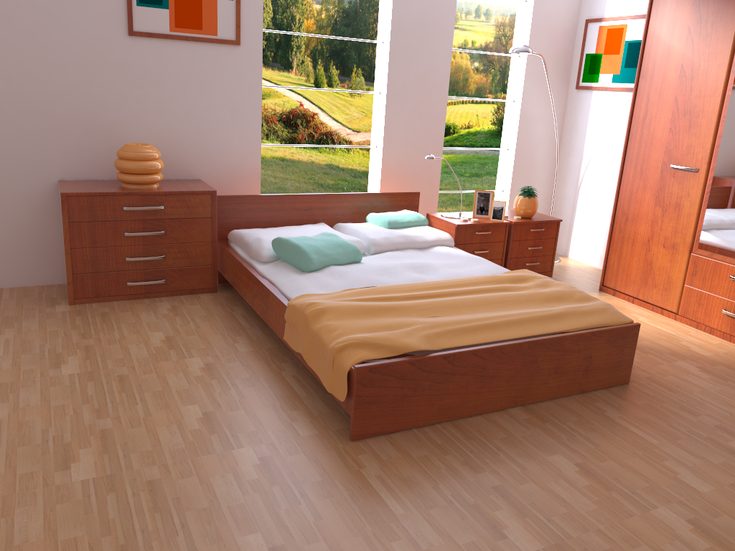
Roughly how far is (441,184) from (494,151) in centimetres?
68

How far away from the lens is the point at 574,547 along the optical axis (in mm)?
1844

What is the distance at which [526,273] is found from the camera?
341 centimetres

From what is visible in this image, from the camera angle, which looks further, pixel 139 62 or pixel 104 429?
pixel 139 62

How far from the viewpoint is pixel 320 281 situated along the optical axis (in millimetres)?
3126

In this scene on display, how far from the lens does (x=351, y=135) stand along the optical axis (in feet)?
21.6

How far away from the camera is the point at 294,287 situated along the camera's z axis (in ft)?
9.93

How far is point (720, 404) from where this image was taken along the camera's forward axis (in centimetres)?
280

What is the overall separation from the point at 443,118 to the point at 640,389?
8.31 ft

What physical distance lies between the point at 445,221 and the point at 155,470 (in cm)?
267

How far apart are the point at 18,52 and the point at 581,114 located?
12.8 feet

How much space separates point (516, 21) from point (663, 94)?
1.55 m

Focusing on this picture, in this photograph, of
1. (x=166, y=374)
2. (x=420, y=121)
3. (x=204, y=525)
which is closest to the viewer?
(x=204, y=525)

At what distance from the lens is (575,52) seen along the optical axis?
5.03 metres

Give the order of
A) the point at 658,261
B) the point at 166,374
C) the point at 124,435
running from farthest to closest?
the point at 658,261 > the point at 166,374 > the point at 124,435

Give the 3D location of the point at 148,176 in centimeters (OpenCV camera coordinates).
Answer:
(-122, -55, 355)

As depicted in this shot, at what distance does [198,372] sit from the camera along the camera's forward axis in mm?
2784

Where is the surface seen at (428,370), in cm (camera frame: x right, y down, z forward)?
(23, 36, 239)

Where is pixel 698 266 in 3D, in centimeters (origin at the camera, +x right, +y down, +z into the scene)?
(193, -5, 371)

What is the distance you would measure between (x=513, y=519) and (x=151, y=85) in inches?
122

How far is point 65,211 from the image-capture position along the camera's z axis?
10.9ft

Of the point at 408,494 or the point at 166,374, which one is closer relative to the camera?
the point at 408,494

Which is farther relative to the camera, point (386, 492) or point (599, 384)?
point (599, 384)
